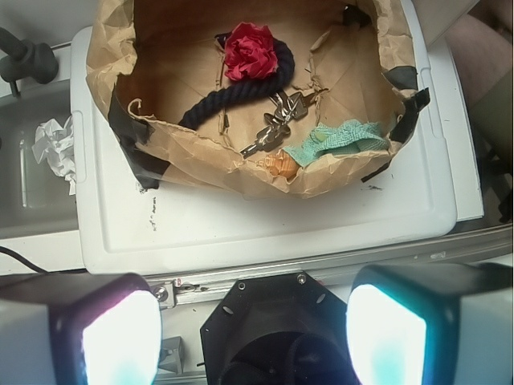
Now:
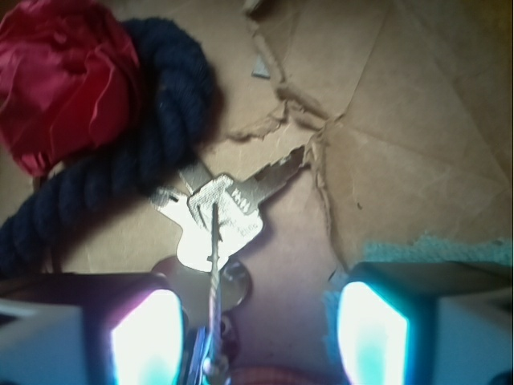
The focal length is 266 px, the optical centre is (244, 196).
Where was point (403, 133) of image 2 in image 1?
[344, 101]
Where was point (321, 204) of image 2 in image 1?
[316, 115]
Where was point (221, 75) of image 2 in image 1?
[294, 66]
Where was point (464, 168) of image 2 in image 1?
[358, 115]
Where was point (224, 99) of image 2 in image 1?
[294, 74]
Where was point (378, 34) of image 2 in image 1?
[347, 69]
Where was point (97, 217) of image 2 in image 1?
[242, 101]
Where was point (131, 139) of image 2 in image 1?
[268, 79]
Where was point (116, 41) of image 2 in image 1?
[269, 45]
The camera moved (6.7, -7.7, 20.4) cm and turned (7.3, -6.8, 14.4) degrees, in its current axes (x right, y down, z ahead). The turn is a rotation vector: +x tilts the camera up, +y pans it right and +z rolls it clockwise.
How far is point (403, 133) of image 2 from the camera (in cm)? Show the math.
Same point in image 1: (344, 101)
Lens distortion: too large to triangulate
Depth ≈ 8.4 cm
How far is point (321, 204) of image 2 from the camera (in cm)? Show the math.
Same point in image 1: (316, 115)
Lens distortion: small
With the camera's turn undone = (316, 115) rotated by (-7.3, 6.8, -14.4) degrees = (329, 129)
Shift in y = 129 - 204 = -75 px
Pixels from centre = 129 - 196 = -67 px
Depth = (focal length * move down - pixels from centre * move ahead) / shift = (266 * (-7.7) - (-67) * 20.4) / (-75) = (-2048.2 - (-1366.8)) / (-75) = -681.4 / (-75) = 9.1 cm
